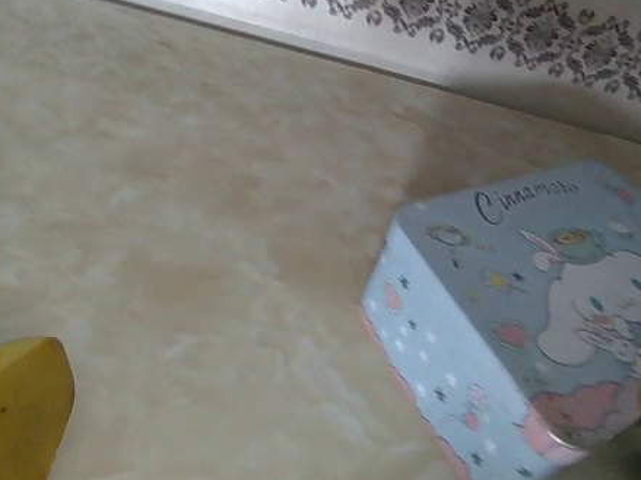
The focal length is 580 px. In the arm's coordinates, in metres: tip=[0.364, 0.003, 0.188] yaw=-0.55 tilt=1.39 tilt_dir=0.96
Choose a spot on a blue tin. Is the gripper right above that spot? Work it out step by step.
Blue tin: at (565, 317)
Where the gripper would land: below the image
Error right in the image: about 0.129 m
Error up in the image: about 0.109 m
Image right, in the arm's axes = (cos(yaw), sin(yaw)) = (cos(-0.55), sin(-0.55)) = (0.853, -0.523)
Image up, in the arm's axes = (-sin(yaw), cos(yaw)) = (0.523, 0.853)
Move = error right * image right + error up * image up = 0.129 * (0.853, -0.523) + 0.109 * (0.523, 0.853) = (0.167, 0.026) m
New position = tip + move = (0.364, 0.003) + (0.167, 0.026) = (0.531, 0.029) m
Distance to move = sqrt(0.167^2 + 0.026^2) = 0.169 m
Lined up (within 0.02 m)? 0.169 >= 0.02, so no
